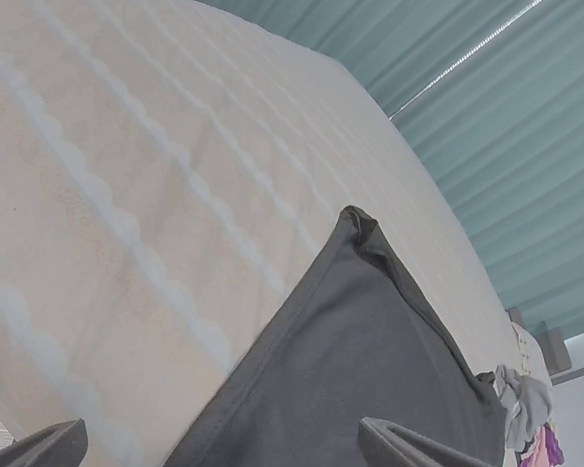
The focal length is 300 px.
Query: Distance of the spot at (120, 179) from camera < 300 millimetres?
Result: yes
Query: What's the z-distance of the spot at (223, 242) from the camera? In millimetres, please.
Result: 206 millimetres
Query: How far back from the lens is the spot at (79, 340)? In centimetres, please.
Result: 10.9 centimetres
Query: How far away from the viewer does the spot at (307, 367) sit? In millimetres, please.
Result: 201 millimetres
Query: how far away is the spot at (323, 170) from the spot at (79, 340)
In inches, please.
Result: 13.8 inches
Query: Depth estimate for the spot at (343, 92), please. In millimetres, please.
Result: 863 millimetres
